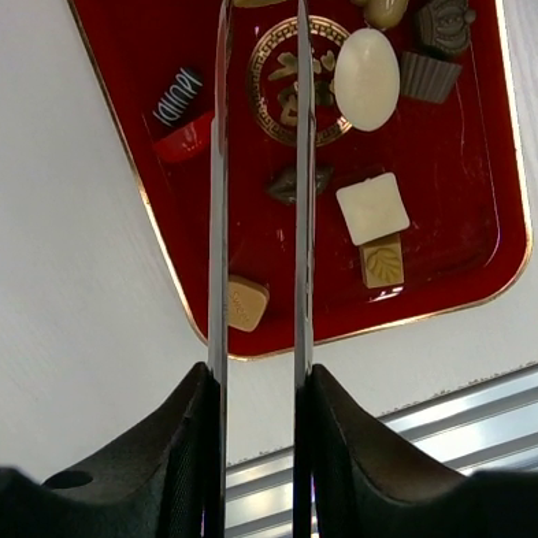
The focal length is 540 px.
the chocolate real width = 1 inch
depth at the dark red tray = 9 inches
